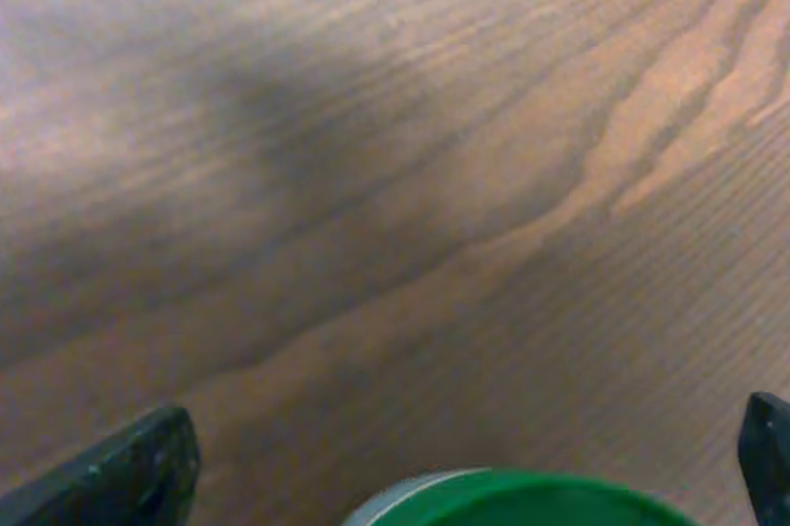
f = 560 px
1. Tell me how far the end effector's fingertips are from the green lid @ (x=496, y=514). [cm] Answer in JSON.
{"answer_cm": 2.2}
